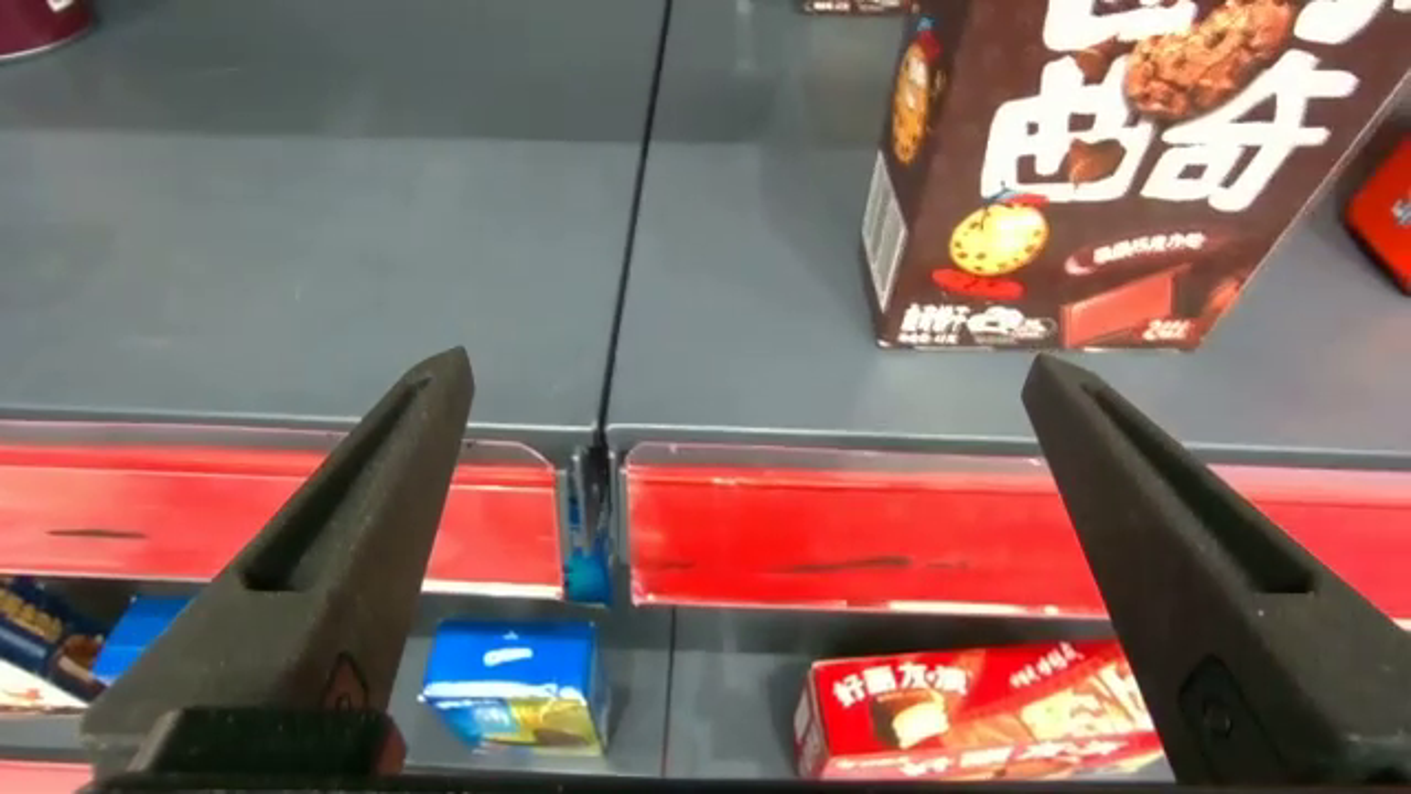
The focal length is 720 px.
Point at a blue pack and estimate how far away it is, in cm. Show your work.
Position in the image: (512, 678)
Edges: (424, 684), (589, 686)
Span in the image = sqrt((589 - 424)^2 + (686 - 684)^2) = 165 px
True span ≈ 9.6 cm
Depth = focal length * true span / span in the image = 720 * 9.6 / 165 = 41.9 cm
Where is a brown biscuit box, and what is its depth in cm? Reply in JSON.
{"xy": [1103, 179], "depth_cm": 15.5}
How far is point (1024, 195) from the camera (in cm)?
15.8
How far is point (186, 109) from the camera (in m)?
0.28
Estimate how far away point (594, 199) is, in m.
0.24
